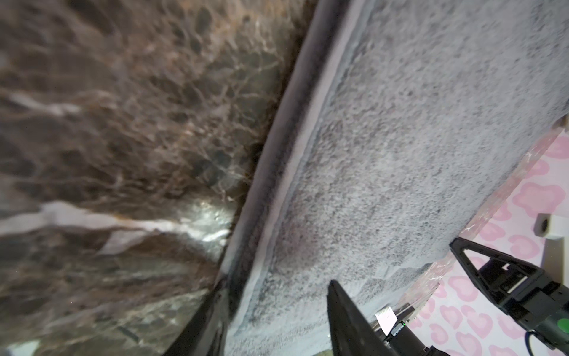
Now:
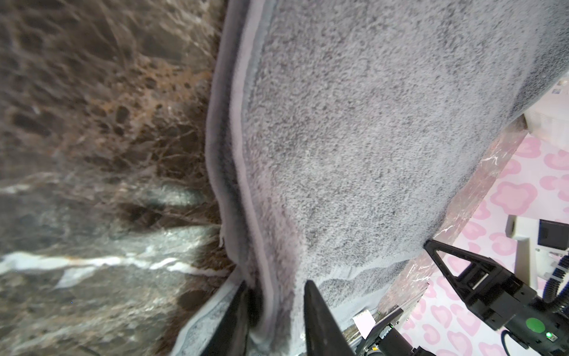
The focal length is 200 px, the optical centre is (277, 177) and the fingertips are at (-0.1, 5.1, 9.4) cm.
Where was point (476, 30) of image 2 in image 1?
out of view
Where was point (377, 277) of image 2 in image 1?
[404, 276]
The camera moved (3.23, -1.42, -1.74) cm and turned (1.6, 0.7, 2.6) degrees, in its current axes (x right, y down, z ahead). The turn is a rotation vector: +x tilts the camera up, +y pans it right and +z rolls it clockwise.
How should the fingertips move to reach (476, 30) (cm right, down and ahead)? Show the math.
In image 1: out of view, so can't triangulate
Depth ≈ 12.1 cm
Right of the camera ≈ 12.2 cm
Down from the camera ≈ -8.4 cm
Offset = (right, down, depth) - fingertips = (12.2, -8.4, 12.1) - (-0.1, 5.1, 9.4) = (12.3, -13.5, 2.7) cm
Would the fingertips close on that exact spot? no
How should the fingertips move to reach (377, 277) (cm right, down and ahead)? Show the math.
In image 1: (404, 276)
Lens distortion: small
With the camera's turn undone = (404, 276) rotated by (-1.6, -0.7, -2.6) degrees = (407, 276)
Disparity in x = 407 - 377 = 30 px
Pixels from centre = 407 - 277 = 130 px
Depth = (focal length · move right - pixels from centre · move ahead) / disparity = (200 · 3.23 - 130 · (-1.74)) / 30 = (646 - (-226.2)) / 30 = 872.2 / 30 = 29.1 cm
Right of the camera ≈ 14.7 cm
Down from the camera ≈ 13.7 cm
Offset = (right, down, depth) - fingertips = (14.7, 13.7, 29.1) - (-0.1, 5.1, 9.4) = (14.8, 8.6, 19.7) cm
Would the fingertips close on that exact spot? no
